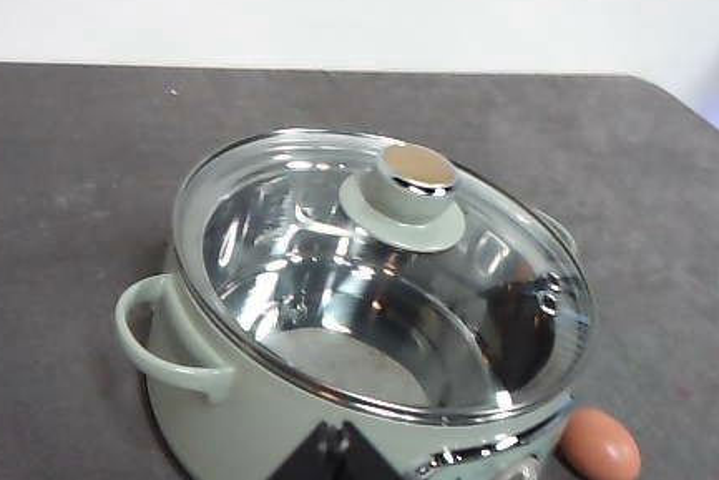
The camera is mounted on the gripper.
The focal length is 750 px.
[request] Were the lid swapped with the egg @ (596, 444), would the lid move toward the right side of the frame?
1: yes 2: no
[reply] 1
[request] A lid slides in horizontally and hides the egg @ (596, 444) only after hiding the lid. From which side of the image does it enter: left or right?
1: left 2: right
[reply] 1
